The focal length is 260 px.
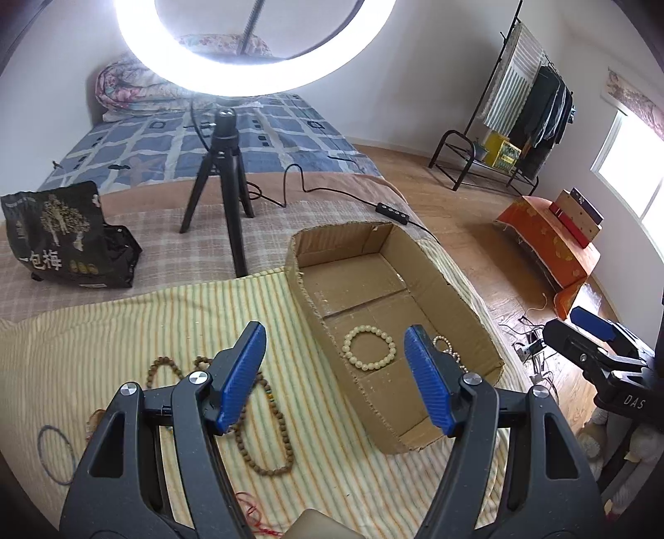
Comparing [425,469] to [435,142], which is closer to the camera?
[425,469]

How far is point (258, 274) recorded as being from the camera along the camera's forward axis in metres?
0.321

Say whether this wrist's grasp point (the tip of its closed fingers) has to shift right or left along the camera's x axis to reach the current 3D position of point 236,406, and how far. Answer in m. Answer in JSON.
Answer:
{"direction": "left", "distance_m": 0.032}

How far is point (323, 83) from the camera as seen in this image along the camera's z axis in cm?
129.7

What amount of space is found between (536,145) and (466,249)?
4.534 feet

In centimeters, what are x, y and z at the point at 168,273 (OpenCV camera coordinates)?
(-21.1, 1.5, 28.0)

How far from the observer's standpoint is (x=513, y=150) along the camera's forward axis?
5.292ft

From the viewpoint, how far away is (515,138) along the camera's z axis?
1.650 meters

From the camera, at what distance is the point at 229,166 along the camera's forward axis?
0.817 ft

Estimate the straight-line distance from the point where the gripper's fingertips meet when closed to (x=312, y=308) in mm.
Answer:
102

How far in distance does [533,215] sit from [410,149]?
1123mm

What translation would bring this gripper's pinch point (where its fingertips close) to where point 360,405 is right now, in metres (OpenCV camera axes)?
(0.025, 0.092, 0.069)

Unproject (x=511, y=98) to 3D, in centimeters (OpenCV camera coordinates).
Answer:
(132.6, -121.4, 125.0)

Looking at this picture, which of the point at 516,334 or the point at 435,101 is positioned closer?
the point at 516,334

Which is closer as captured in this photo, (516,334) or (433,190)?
(516,334)

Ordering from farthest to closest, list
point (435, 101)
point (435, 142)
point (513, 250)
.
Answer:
point (435, 142), point (435, 101), point (513, 250)

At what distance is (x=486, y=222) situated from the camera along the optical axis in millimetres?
1443

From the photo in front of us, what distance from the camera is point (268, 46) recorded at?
0.168m

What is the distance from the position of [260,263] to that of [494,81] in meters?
1.925

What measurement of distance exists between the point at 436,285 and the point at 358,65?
1.566 meters

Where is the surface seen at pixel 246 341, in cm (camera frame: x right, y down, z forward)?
(-3.4, 3.2, 9.5)

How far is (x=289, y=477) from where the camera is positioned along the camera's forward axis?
0.166m

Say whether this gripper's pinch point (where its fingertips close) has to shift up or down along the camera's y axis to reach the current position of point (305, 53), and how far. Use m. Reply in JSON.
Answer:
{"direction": "up", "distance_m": 0.234}

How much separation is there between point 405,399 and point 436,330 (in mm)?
114

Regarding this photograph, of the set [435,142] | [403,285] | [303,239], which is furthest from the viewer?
[435,142]

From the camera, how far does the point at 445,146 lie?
1.896 meters

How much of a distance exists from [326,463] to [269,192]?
0.427 metres
